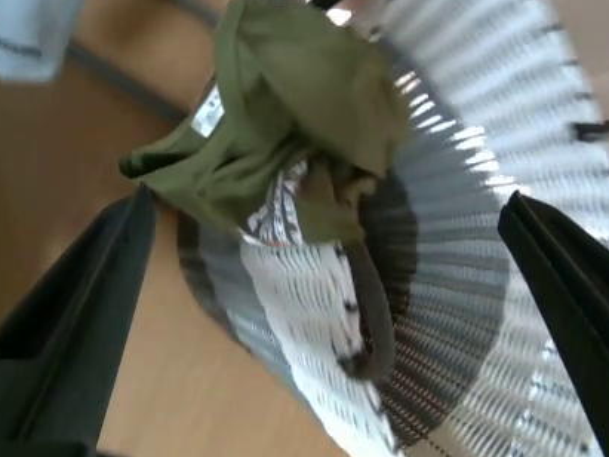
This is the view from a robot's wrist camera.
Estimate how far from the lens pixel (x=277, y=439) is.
0.817 metres

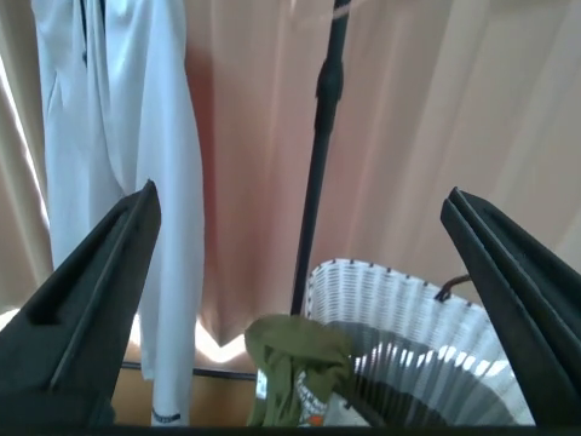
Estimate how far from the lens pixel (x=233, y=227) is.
0.884 metres

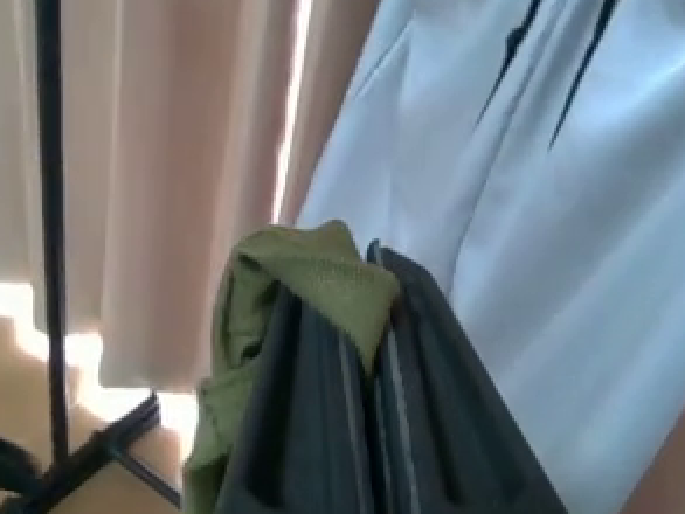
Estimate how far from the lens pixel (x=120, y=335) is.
1.035 metres

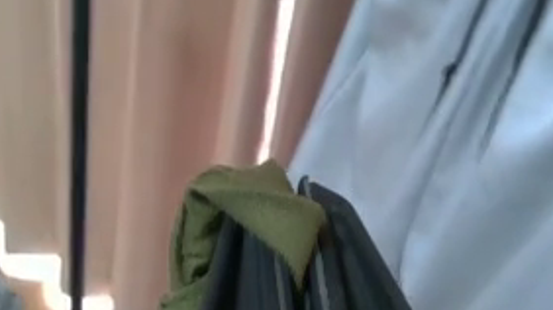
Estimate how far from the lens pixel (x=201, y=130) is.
0.845 metres

